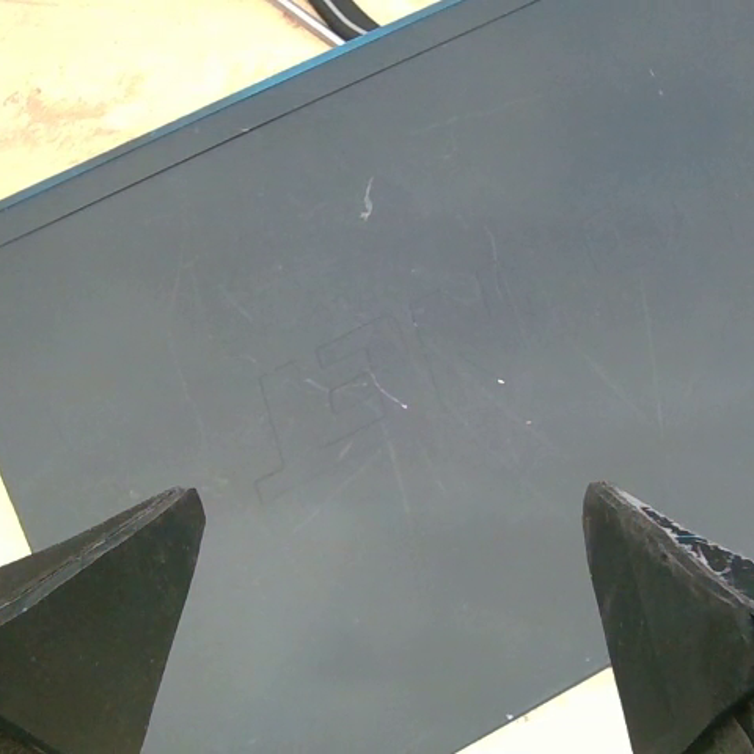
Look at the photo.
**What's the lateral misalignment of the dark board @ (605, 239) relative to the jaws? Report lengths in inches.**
3.3in right

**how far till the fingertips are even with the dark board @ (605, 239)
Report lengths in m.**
About 0.162m

